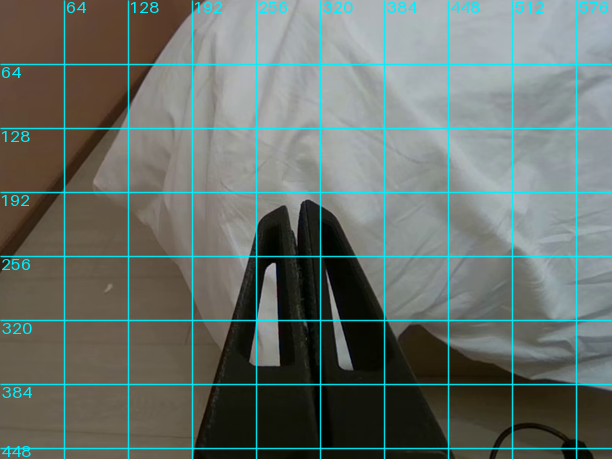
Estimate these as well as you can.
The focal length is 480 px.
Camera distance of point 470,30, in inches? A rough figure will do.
~19in
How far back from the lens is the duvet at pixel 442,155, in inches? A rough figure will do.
~17in
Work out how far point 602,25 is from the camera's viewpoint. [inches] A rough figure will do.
~18in
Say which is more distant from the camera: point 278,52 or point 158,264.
Point 158,264
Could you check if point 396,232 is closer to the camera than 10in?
No
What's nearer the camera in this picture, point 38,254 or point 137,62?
Point 38,254
